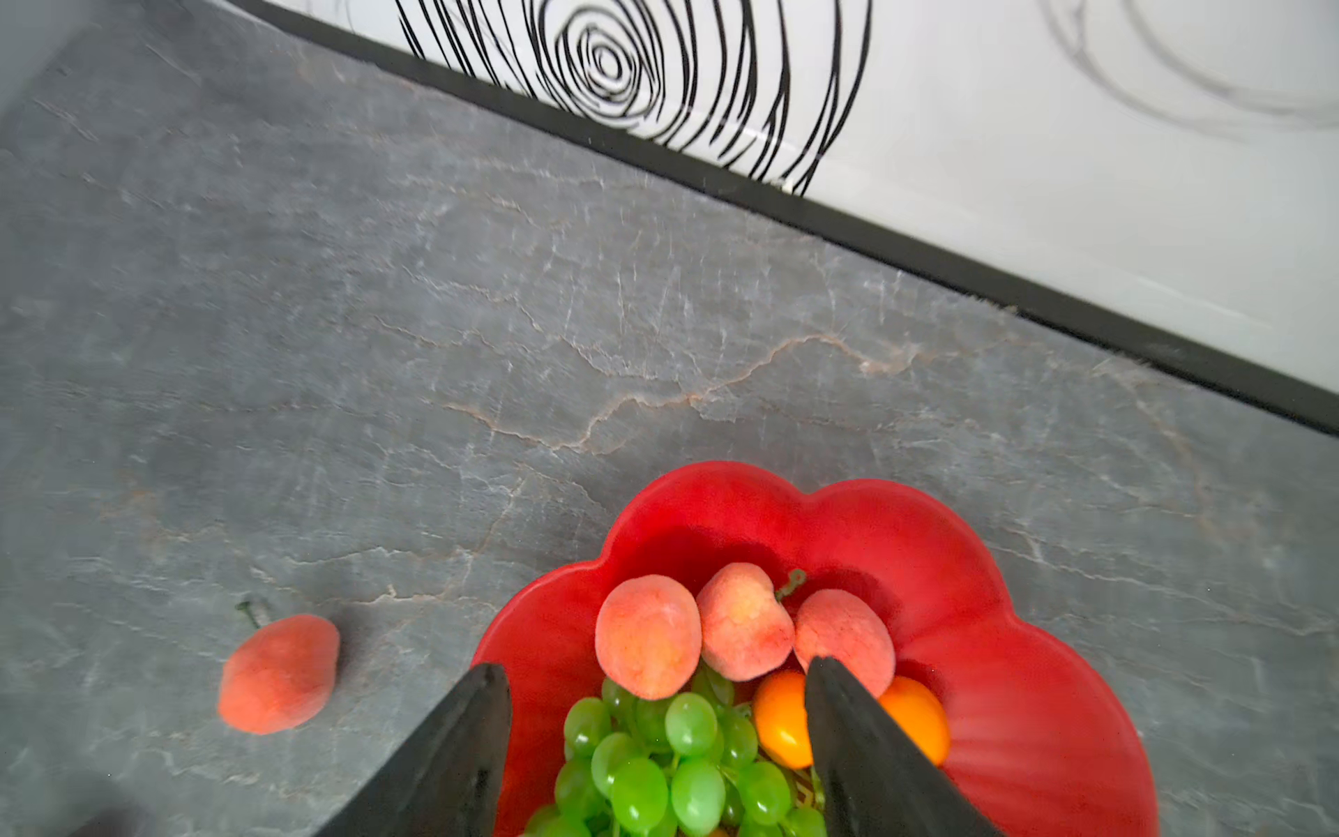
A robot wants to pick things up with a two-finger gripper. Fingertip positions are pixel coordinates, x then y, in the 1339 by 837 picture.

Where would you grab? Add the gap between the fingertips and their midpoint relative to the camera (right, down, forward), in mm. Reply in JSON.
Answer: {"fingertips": [[291, 776], [322, 562]], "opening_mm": 86, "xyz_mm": [-162, 109, 220]}

